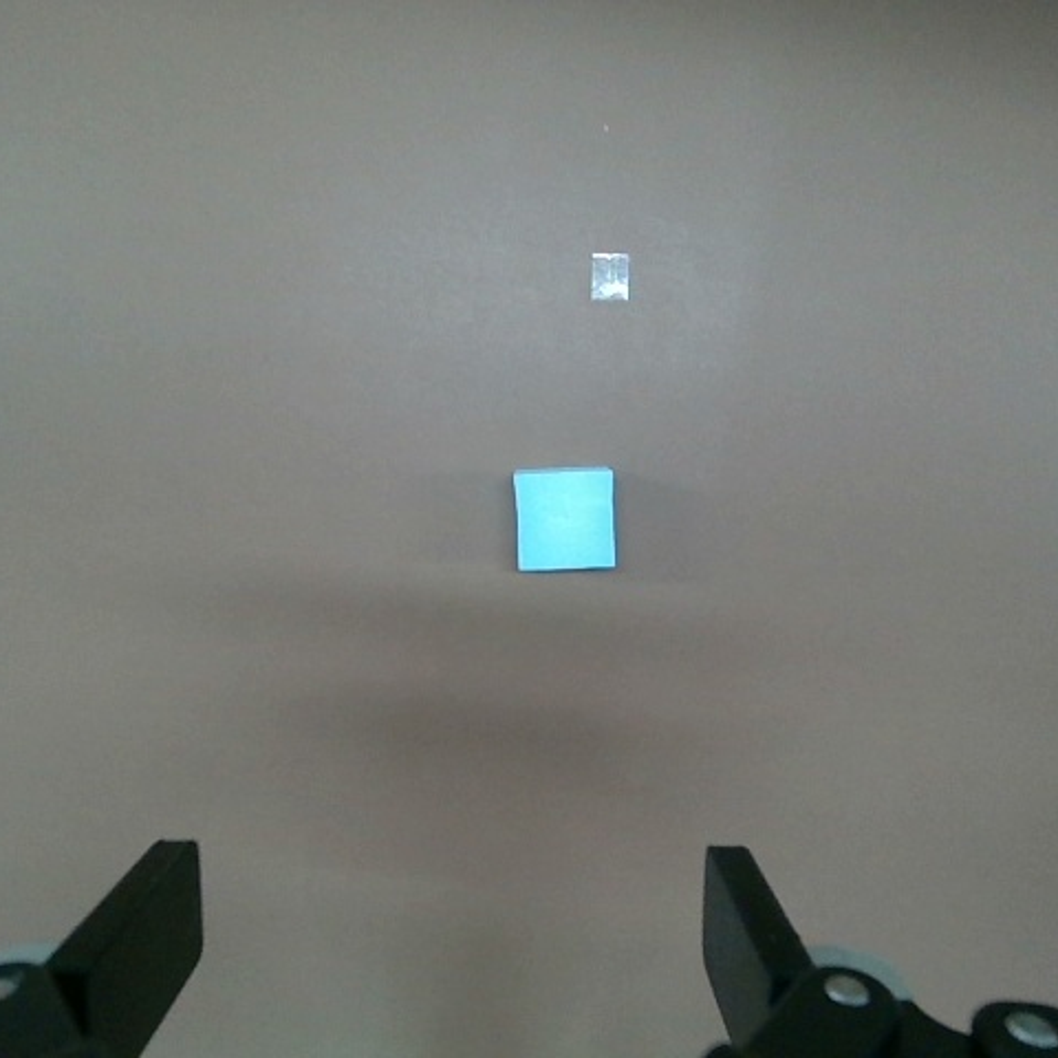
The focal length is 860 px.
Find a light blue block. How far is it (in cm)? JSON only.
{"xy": [563, 501], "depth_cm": 53.2}
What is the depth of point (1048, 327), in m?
0.559
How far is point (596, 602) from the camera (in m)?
0.594
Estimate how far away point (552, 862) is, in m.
0.623
